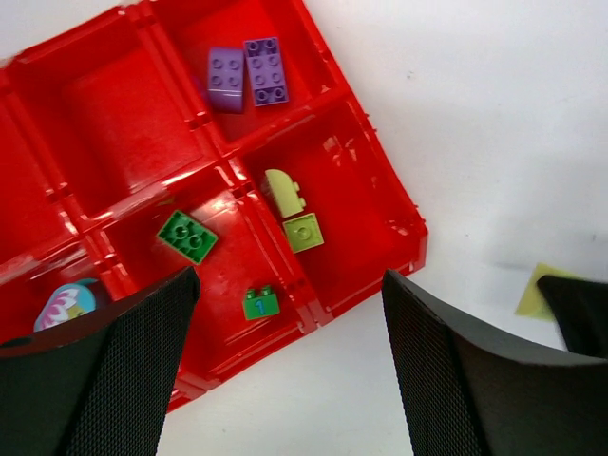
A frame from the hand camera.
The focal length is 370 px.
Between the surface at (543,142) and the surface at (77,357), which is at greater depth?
The surface at (543,142) is further.

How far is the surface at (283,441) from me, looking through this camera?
Roughly 38 centimetres.

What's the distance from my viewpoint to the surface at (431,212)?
It's roughly 39 centimetres from the lens.

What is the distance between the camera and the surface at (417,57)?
39 centimetres.

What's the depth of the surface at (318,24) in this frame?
Roughly 38 centimetres from the viewpoint.

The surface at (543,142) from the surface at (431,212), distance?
approx 15 centimetres

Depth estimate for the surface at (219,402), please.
Estimated at 38 centimetres.

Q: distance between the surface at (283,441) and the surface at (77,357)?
Roughly 37 centimetres.

